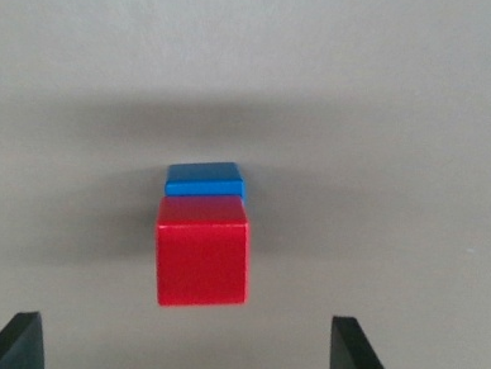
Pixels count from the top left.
check: width of the red block at [201, 250] < 30 millimetres? Write 1 for yes and 0 for no.
Answer: 0
Guess how far the blue block at [204, 180] is from the lens. Answer in a sentence.
Answer: Relative to the camera, the blue block at [204, 180] sits at a depth of 306 millimetres.
